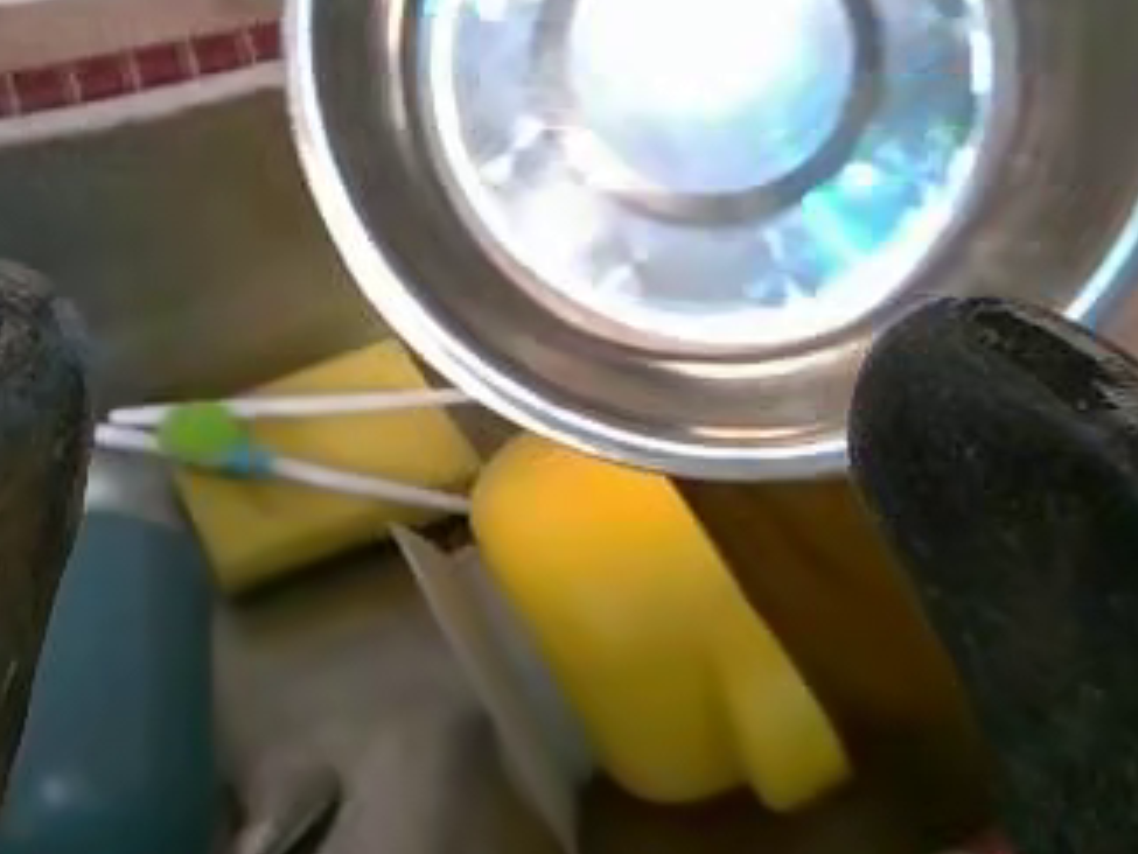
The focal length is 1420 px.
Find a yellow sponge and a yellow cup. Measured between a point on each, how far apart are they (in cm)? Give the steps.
Yellow sponge: at (264, 530), depth ≈ 45.3 cm
Yellow cup: at (691, 698), depth ≈ 32.5 cm
Difference across the image ≈ 10.9 cm
Depth difference = 45.3 - 32.5 = 12.8 cm
Straight-line distance = √(difference across the image² + depth difference²) = √(10.9² + 12.8²) = 16.8 cm
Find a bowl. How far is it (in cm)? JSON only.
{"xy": [705, 57], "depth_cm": 25.6}
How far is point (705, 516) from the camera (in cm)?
34.3
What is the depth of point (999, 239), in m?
0.235
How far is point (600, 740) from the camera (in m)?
0.341
